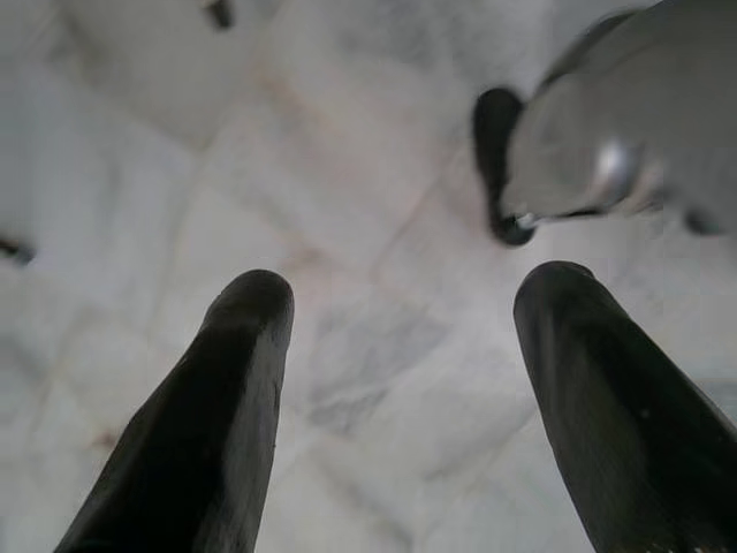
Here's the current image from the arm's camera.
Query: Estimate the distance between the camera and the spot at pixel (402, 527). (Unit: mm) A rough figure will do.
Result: 751
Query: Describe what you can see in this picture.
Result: Two black gripper fingers point over a pale, marbled surface, with a blurry grey object with black parts at the upper right and small dark bits at the upper left and left edge.
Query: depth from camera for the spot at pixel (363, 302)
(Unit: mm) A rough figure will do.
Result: 623
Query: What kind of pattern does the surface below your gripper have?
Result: It has a marbled pattern of soft grey veins and patches on a pale background.
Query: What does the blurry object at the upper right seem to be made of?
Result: Its grey, shiny surface looks like metal, though it could be glossy plastic.
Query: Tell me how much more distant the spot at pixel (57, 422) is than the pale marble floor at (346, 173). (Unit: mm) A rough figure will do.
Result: 227
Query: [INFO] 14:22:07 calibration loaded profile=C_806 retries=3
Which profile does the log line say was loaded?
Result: The log line says profile C_806 was loaded.
